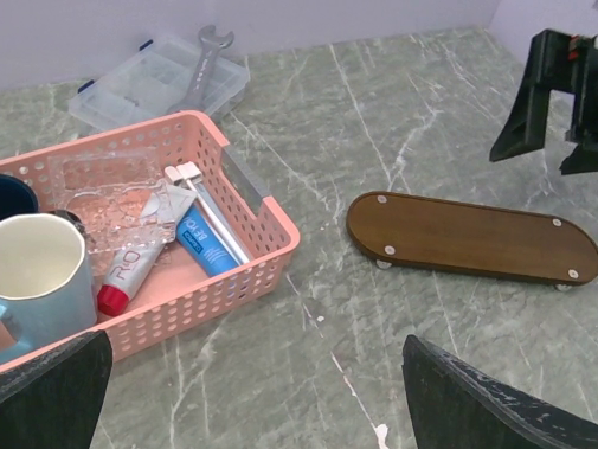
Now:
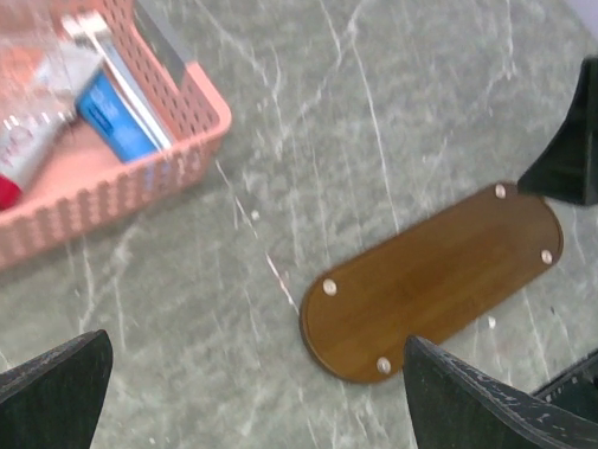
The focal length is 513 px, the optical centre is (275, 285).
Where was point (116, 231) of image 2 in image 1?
[203, 333]
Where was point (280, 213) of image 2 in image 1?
[342, 317]
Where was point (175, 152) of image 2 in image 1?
[254, 266]
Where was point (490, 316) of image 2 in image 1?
hidden
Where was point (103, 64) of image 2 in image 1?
[195, 200]
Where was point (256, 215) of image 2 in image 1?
[321, 318]
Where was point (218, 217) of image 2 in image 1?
[288, 320]
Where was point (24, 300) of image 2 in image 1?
[127, 389]
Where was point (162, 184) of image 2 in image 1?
[242, 292]
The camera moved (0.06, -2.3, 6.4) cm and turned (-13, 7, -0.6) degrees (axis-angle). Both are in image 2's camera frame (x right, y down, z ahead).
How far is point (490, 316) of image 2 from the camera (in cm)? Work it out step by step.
Same point in image 1: hidden, so can't triangulate
Depth ≈ 48.5 cm
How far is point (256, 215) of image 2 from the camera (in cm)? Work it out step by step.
Same point in image 1: (321, 318)
Lens distortion: small
Without the rotation = (321, 318) rotated by (13, -7, 0.6) degrees = (258, 201)
Shift in y = 201 − 215 = -14 px
Pixels from centre = 201 − 285 = -84 px
Depth = (focal length × move down − pixels from centre × move ahead) ÷ shift = (513 × (-2.3) − (-84) × 6.4) ÷ (-14) = (-1179.9 − (-537.6)) ÷ (-14) = -642.3 ÷ (-14) = 45.9 cm
